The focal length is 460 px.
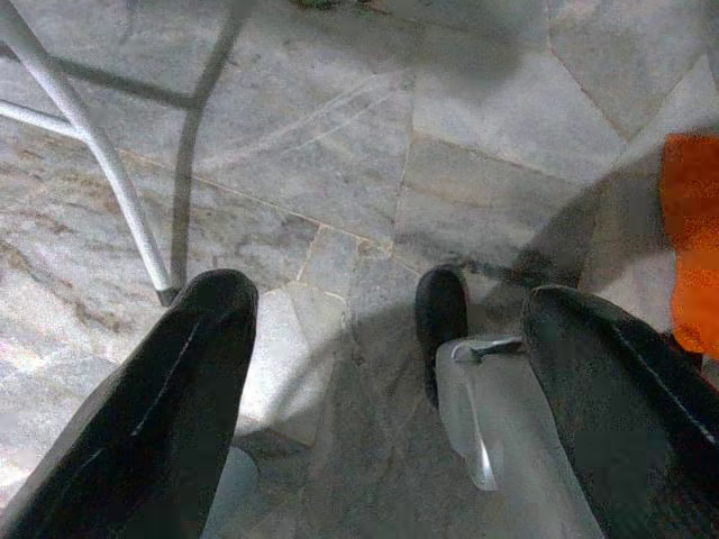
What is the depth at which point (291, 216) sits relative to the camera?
633 mm

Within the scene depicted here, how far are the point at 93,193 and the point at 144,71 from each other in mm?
190

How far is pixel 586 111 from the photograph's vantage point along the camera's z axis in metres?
0.60

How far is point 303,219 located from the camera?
632mm

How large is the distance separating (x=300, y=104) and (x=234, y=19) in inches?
5.97

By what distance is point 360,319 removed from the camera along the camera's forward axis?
631mm

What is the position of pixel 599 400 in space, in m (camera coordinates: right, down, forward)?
(0.039, 0.022, 0.074)

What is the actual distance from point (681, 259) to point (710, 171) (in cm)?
11.5

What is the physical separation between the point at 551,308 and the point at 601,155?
610 millimetres

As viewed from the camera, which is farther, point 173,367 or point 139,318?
point 139,318

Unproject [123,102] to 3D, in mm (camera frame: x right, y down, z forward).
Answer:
(-339, -238, 643)

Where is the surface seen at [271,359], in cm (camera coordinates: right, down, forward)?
(-12.8, 12.9, 64.5)

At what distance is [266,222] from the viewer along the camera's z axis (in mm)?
636

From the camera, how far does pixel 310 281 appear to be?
0.64 meters

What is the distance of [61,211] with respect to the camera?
660 millimetres

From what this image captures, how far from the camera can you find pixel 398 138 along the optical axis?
2.034 ft

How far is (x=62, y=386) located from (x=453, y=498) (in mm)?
591

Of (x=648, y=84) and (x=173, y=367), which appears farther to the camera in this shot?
(x=648, y=84)

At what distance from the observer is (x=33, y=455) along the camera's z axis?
672 mm

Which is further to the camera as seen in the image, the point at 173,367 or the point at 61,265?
the point at 61,265

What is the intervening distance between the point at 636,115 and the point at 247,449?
71.1cm
